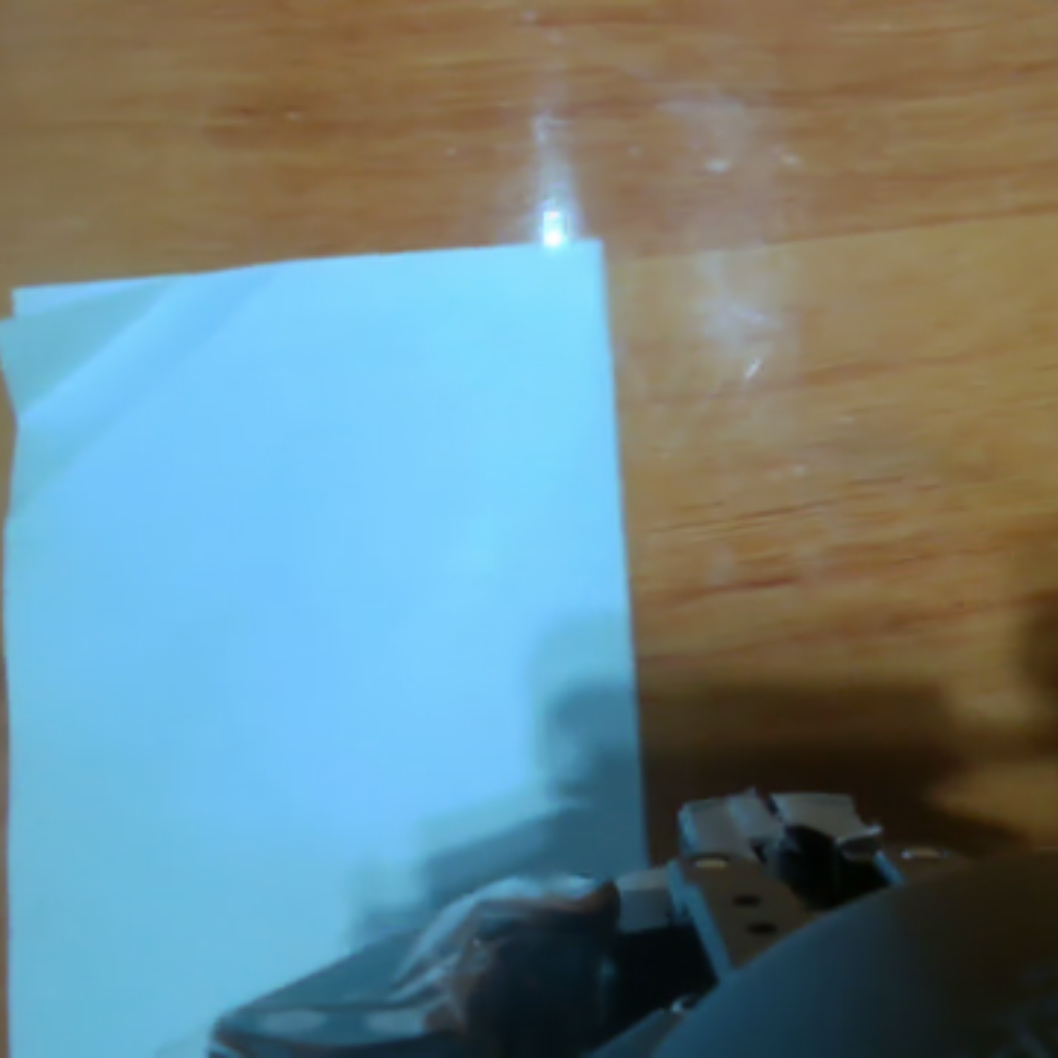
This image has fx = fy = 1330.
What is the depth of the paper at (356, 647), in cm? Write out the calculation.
Actual size ~ 15.5 cm
Opposite edges: (9, 672), (628, 629)
Apparent size = sqrt((628 - 9)**2 + (672 - 629)**2) = 620 px
Distance from the camera = focal length * actual size / apparent size = 1330 * 15.5 / 620 = 33.2 cm
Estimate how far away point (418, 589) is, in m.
0.33
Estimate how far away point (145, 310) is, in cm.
33.1
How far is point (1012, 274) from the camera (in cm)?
32.4
